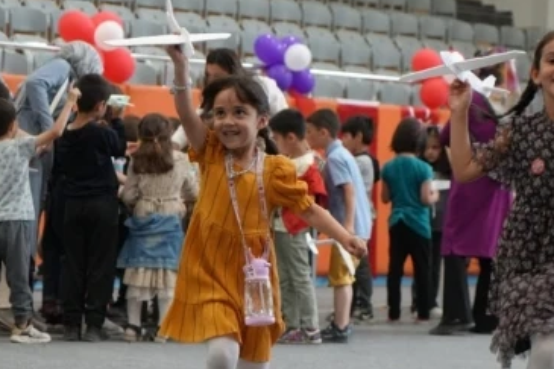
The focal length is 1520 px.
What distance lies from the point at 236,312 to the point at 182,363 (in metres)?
2.88

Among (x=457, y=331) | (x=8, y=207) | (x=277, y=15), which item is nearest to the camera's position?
(x=8, y=207)

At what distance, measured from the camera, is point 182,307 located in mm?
4735

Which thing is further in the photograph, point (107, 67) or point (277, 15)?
point (277, 15)

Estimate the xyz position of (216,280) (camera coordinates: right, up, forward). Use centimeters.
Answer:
(-19, -30, 474)

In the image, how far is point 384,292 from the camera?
13.9 m

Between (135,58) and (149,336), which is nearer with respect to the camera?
(149,336)

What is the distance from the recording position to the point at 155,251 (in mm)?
8554

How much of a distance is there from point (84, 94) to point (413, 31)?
38.7 ft

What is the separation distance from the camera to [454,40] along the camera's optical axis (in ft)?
66.1

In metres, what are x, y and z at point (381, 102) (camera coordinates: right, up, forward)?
(1.11, 0.87, 16.11)

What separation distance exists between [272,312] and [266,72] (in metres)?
7.66

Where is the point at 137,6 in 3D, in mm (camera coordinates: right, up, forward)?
(-1523, 1939, 16739)

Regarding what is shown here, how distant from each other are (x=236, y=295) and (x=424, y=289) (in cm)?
616

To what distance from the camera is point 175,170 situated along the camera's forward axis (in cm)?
861

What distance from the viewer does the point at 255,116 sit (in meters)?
4.84

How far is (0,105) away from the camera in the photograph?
8.19 meters

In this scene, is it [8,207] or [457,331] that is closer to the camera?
[8,207]

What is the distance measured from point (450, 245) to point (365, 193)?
2.57 ft

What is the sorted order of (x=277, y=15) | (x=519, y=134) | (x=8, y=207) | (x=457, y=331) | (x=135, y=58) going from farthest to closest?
1. (x=277, y=15)
2. (x=135, y=58)
3. (x=457, y=331)
4. (x=8, y=207)
5. (x=519, y=134)

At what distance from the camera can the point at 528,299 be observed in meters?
4.45

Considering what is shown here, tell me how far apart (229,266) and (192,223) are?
19 cm

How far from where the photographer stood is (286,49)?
39.8ft
